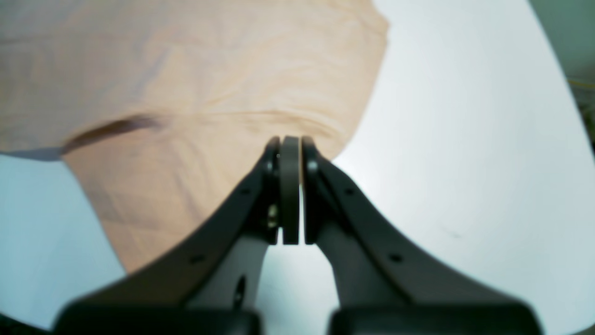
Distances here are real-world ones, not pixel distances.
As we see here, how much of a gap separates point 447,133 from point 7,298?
376 mm

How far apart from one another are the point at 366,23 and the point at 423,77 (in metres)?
0.086

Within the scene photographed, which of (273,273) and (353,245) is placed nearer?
(353,245)

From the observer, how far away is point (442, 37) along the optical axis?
0.889ft

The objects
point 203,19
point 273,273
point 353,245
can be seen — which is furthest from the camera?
point 203,19

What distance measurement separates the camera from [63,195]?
0.204m

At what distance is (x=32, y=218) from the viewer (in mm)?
198

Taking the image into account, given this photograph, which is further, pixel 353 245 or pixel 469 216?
pixel 469 216

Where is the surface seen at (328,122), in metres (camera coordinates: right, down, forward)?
(0.028, -0.041, 0.231)

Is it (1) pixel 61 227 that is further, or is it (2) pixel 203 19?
(2) pixel 203 19

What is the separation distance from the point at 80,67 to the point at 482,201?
1.293 ft

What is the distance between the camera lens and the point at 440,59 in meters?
0.262

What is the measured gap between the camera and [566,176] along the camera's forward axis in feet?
0.742

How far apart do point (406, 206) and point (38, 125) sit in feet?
1.081

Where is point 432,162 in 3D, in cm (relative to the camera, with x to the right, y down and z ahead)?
(11.8, -0.5, 22.5)

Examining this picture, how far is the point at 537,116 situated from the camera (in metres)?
0.244

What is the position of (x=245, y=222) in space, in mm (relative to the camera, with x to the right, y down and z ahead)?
(-15, 15, 72)

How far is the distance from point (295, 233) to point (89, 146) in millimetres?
216

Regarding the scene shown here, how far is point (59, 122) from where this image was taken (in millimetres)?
222

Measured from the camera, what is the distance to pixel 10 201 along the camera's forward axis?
202 millimetres

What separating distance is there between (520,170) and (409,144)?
102 millimetres

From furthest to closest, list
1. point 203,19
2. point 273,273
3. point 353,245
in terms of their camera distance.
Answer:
point 203,19 → point 273,273 → point 353,245

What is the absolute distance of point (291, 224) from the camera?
95 millimetres
